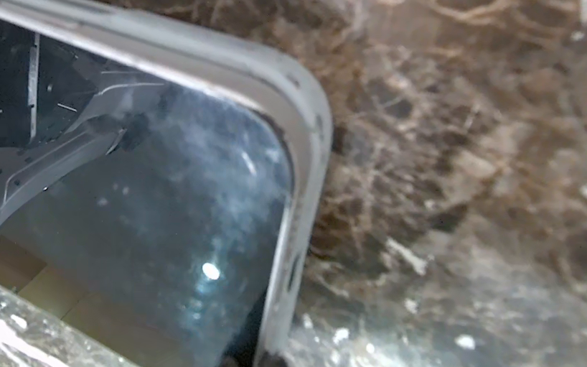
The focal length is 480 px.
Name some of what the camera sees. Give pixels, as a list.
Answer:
- flat phone [118,205]

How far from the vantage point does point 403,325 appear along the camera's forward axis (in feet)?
0.335

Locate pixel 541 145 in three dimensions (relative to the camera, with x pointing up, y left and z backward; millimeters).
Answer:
(6, -37, -76)

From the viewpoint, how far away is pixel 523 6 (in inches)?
2.65

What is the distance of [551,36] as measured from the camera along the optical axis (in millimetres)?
68

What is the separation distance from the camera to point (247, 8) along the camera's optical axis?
0.078 metres

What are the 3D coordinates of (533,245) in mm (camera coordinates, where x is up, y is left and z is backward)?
(-9, -39, -85)

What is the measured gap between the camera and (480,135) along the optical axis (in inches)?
3.08

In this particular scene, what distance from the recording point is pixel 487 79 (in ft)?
0.241

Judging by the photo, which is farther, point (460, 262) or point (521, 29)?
point (460, 262)

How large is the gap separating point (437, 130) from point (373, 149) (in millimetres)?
11

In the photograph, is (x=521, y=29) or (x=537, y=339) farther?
(x=537, y=339)

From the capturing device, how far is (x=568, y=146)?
76mm

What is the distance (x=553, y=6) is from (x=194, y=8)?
55mm

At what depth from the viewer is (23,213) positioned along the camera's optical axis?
99mm

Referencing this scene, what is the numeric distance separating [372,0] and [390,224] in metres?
0.038

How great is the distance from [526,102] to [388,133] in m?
0.021
